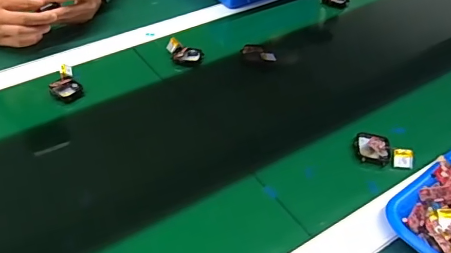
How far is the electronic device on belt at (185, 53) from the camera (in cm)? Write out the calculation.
Endpoints: (166, 46), (201, 62)
Real size: about 6.0 cm
Size in pixels = sqrt((201 - 166)^2 + (62 - 46)^2) = 38 px
Focal length: about 410 px
Depth = focal length * real size / size in pixels = 410 * 6.0 / 38 = 64.7 cm
